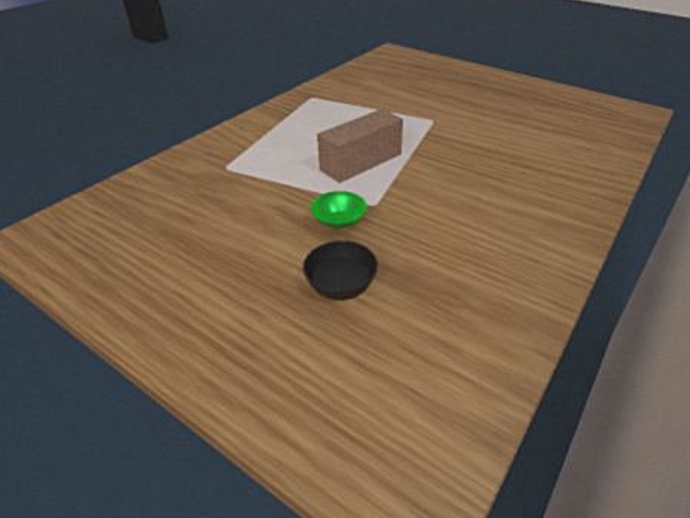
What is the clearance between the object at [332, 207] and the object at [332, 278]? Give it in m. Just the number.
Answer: 0.032
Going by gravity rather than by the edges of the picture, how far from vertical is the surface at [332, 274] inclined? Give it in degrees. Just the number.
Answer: 90
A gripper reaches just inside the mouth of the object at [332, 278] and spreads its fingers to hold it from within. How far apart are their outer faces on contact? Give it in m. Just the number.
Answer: 0.090
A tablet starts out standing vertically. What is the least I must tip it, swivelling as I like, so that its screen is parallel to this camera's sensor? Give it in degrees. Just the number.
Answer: 42
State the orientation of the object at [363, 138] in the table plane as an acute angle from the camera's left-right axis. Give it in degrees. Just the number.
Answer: 40
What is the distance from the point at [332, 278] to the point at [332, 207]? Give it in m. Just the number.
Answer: 0.150
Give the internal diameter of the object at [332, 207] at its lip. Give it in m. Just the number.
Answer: 0.080
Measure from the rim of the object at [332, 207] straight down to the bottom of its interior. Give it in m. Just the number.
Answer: 0.023
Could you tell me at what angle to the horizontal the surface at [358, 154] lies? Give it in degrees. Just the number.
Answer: 90
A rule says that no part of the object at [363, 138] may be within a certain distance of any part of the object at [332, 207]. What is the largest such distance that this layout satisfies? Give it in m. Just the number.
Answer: 0.062
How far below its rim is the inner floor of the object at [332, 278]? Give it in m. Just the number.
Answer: 0.021
